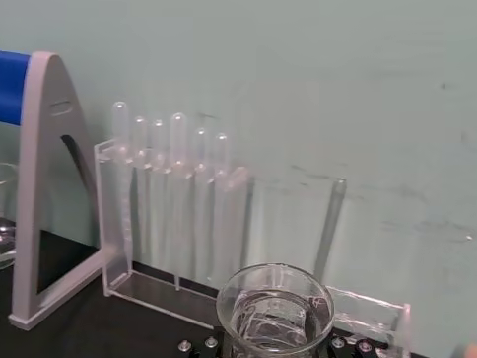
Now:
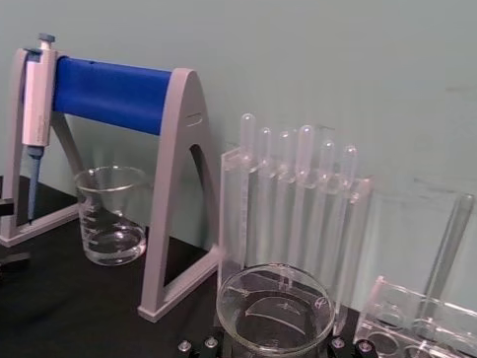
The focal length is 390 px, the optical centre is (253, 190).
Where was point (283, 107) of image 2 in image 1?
[162, 96]
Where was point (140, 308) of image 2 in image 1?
[11, 315]
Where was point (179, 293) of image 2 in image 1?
[59, 297]
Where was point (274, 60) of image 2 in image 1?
[150, 46]
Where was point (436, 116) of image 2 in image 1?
[306, 103]
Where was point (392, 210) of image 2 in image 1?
[274, 198]
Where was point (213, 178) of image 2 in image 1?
[93, 171]
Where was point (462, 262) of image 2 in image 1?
[339, 246]
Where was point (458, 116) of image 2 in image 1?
[326, 103]
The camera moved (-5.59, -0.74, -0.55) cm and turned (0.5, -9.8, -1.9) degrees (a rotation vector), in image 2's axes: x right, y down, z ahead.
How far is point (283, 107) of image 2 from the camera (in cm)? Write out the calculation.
Same point in image 1: (162, 96)
Lens distortion: small
Corrected for the turn = (162, 96) rotated by (-0.5, 9.8, 1.9) degrees = (233, 100)
Parallax in x = 233 - 283 = -50 px
Pixels from centre = 233 - 253 = -20 px
Depth = (focal length * move right - pixels from centre * move ahead) / parallax = (390 * (-5.59) - (-20) * (-0.55)) / (-50) = (-2180.1 - 11) / (-50) = -2191.1 / (-50) = 43.8 cm
